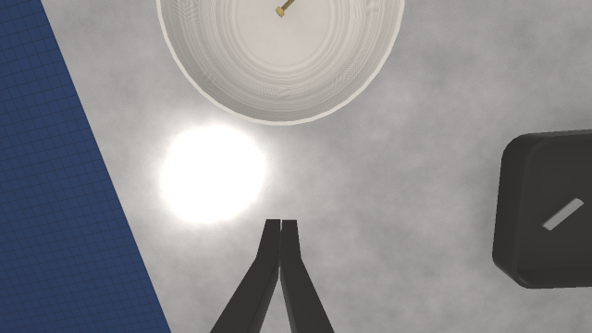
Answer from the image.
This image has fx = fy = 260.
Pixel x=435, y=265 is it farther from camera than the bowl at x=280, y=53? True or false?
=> True.
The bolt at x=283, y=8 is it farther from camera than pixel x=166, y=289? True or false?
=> False.
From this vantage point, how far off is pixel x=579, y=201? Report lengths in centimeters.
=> About 24.1 centimeters from the camera.
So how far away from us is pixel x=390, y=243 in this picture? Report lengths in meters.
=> That's 0.267 meters.
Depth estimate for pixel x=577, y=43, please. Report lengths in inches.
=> Looks like 8.7 inches.
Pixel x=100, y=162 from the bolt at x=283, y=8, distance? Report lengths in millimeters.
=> Estimated: 1252 millimeters.
